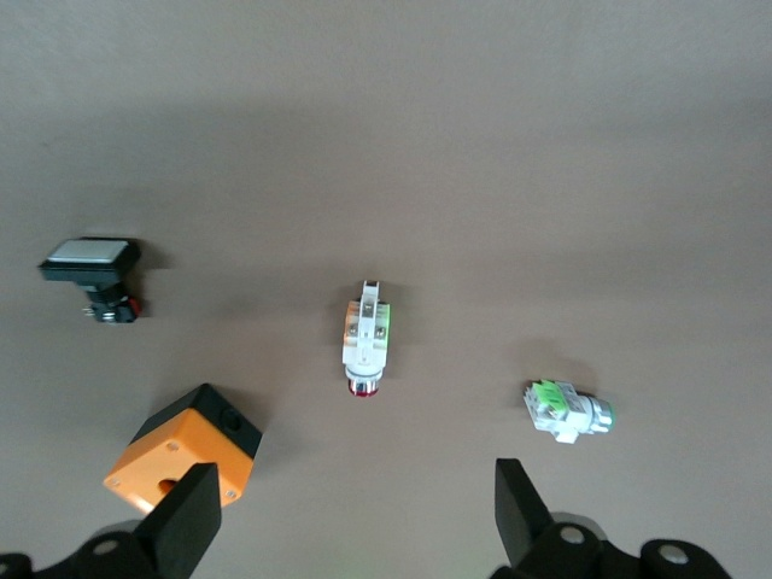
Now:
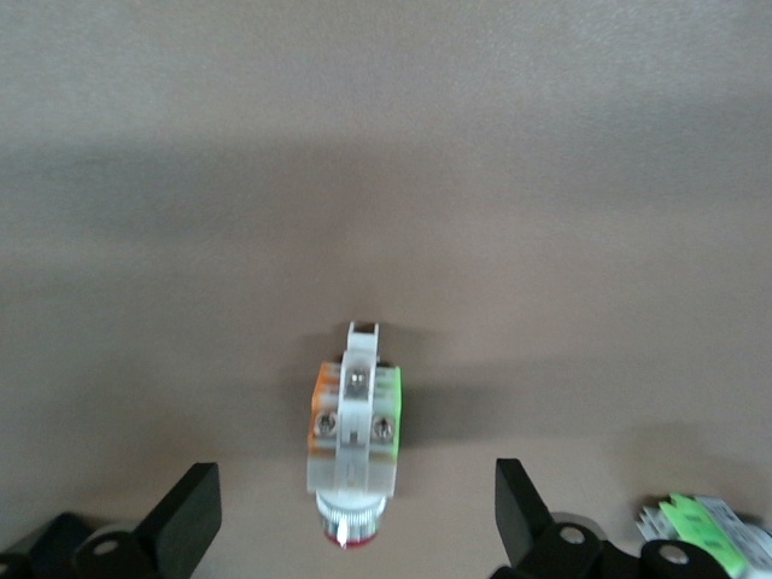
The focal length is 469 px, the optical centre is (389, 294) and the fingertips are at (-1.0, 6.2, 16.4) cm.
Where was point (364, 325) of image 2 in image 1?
[371, 282]
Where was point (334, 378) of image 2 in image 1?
[356, 308]
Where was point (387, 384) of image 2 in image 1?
[383, 311]
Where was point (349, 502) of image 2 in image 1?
[363, 371]
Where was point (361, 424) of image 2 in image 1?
[369, 329]
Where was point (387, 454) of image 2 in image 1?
[382, 345]
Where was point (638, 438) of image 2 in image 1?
[524, 347]
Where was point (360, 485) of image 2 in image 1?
[368, 361]
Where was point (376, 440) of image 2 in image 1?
[377, 337]
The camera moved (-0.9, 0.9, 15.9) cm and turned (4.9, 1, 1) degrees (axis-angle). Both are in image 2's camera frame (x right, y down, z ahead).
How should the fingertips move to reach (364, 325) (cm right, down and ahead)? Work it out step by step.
Match in image 1: (371, 282)
Lens distortion: small
Corrected for the turn = (371, 282) rotated by (-4.9, -1, -1) degrees = (363, 323)
Disparity in y = 323 - 325 = -2 px, too small to triangulate
Depth by eye: about 17.4 cm
Right of the camera = (x - centre x) * depth / focal length = (364 - 389) * 17.4 / 469 = -0.9 cm
Down from the camera = (y - centre y) * depth / focal length = (325 - 294) * 17.4 / 469 = 1.2 cm
Offset = (right, down, depth) - fingertips = (-0.9, 1.2, 17.4) - (-1.0, 6.2, 16.4) = (0.1, -5.0, 1.0) cm
Is that point where the fingertips would close? no
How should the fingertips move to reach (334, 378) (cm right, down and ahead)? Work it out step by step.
Match in image 1: (356, 308)
Lens distortion: small
Corrected for the turn = (356, 308) rotated by (-4.9, -1, -1) degrees = (348, 349)
Disparity in y = 349 - 378 = -29 px
Pixels from centre = 349 - 294 = 55 px
Depth = (focal length * move down - pixels from centre * move ahead) / disparity = (469 * 0.9 - 55 * 15.9) / (-29) = (422.1 - 874.5) / (-29) = -452.4 / (-29) = 15.6 cm
Right of the camera = (x - centre x) * depth / focal length = (334 - 389) * 15.6 / 469 = -1.8 cm
Down from the camera = (y - centre y) * depth / focal length = (378 - 294) * 15.6 / 469 = 2.8 cm
Offset = (right, down, depth) - fingertips = (-1.8, 2.8, 15.6) - (-1.0, 6.2, 16.4) = (-0.8, -3.4, -0.8) cm
Is that point where the fingertips would close? no
